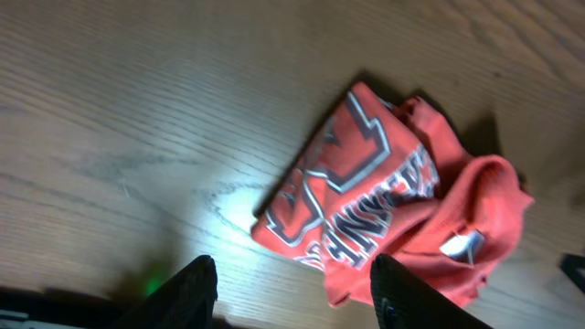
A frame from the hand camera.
The cloth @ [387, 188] within 70 mm of the fingers' ends?
A) Yes
B) No
B

